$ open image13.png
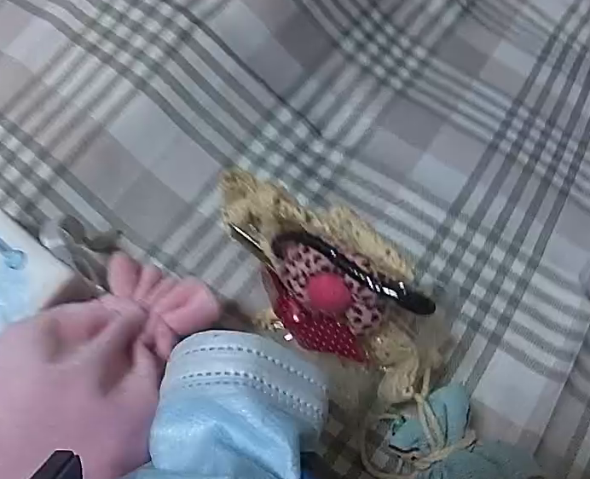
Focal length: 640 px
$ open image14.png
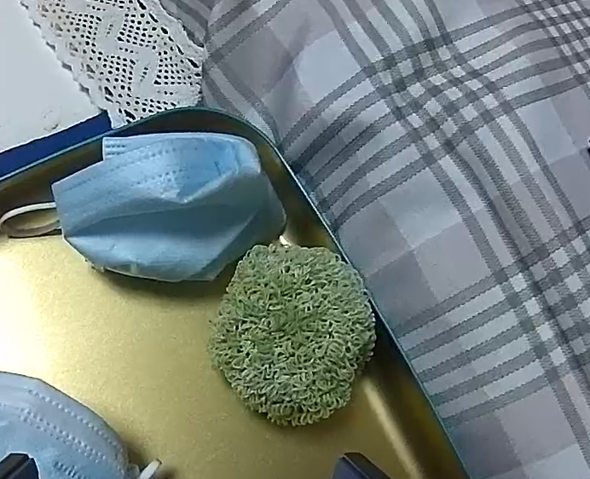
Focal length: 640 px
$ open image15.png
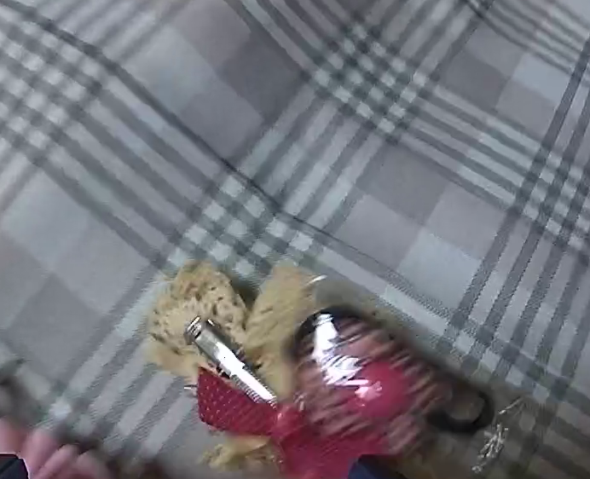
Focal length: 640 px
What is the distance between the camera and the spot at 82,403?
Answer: 18.7 centimetres
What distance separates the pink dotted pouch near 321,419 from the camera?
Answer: 15.6 centimetres
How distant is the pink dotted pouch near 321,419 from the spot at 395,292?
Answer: 6.6 centimetres
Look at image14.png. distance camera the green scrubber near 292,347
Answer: 21.4 centimetres
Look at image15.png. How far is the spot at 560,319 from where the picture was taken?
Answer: 20.7 centimetres
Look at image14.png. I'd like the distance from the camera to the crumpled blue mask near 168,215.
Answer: 21.5 centimetres
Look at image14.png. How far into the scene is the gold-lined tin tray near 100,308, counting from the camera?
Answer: 24.4 centimetres
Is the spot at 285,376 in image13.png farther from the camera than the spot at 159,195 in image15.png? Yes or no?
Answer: no
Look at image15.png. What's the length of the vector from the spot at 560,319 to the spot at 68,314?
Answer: 16.7 centimetres
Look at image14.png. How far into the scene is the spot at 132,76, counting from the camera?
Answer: 29.6 centimetres
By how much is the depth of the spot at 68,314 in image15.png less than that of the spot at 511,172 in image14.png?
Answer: 3.1 centimetres
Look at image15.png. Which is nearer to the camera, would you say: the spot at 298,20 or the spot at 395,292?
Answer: the spot at 395,292
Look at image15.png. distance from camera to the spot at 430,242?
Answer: 22.0 centimetres
